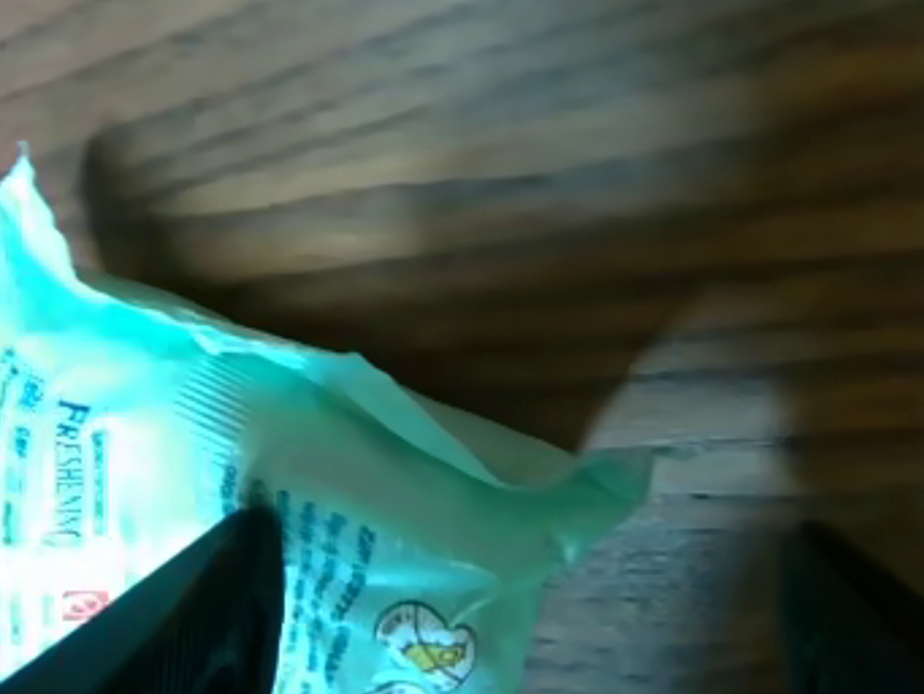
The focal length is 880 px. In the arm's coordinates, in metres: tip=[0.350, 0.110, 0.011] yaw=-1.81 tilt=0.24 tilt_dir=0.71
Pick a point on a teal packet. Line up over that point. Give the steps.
Teal packet: at (147, 416)
Where the gripper would land: (532, 563)
Offset right in the picture ≈ -0.039 m
Offset up in the picture ≈ 0.017 m
Picture right, in the arm's axes = (cos(yaw), sin(yaw)) = (cos(-1.81), sin(-1.81)) = (-0.237, -0.972)
Picture up, in the arm's axes = (-sin(yaw), cos(yaw)) = (0.972, -0.237)
Move = offset right * picture right + offset up * picture up = -0.039 * (-0.237, -0.972) + 0.017 * (0.972, -0.237) = (0.026, 0.034) m
Target = tip + move = (0.350, 0.110) + (0.026, 0.034) = (0.376, 0.144) m
Distance to move = sqrt(0.026^2 + 0.034^2) = 0.043 m
Lined up before moving (within 0.02 m)? 0.043 >= 0.02, so no
